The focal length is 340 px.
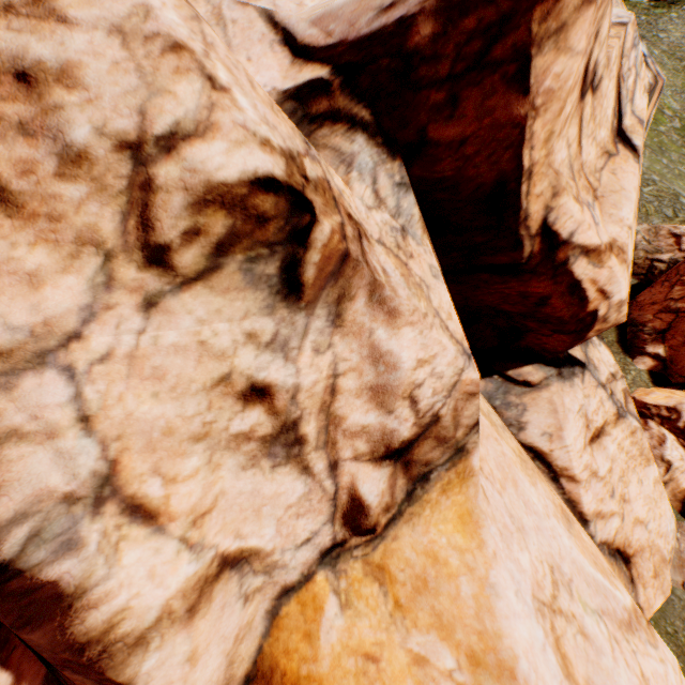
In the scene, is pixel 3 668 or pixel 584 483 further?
pixel 584 483

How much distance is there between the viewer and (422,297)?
5.45 m

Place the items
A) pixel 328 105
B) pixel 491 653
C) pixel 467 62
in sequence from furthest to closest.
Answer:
pixel 328 105, pixel 467 62, pixel 491 653

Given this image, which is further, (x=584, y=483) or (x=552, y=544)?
(x=584, y=483)

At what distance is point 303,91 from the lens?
17.8ft

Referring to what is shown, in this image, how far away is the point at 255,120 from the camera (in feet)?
12.3

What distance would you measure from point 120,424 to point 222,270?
6.52 ft

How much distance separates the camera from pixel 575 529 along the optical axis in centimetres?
676

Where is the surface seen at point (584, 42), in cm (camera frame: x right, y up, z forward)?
(359, 445, 507)

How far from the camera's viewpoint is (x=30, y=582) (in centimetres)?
334

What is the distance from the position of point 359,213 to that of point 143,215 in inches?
119

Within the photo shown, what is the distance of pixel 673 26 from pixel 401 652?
4203 inches

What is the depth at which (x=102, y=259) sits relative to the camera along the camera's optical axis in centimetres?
333

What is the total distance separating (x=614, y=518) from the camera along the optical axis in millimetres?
9617

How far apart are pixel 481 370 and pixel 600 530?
5.43m

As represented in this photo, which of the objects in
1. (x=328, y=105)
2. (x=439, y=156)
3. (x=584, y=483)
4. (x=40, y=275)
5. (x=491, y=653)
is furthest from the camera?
(x=584, y=483)

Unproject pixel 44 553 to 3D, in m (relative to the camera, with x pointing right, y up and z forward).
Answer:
(-2.96, -2.10, 3.40)

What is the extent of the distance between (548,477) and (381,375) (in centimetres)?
753

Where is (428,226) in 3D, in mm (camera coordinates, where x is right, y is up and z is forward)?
(1793, 2417, 7129)

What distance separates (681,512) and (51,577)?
16720 mm

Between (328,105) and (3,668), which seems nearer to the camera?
(328,105)

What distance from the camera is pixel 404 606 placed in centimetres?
500

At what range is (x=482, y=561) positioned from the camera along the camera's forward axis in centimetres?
524
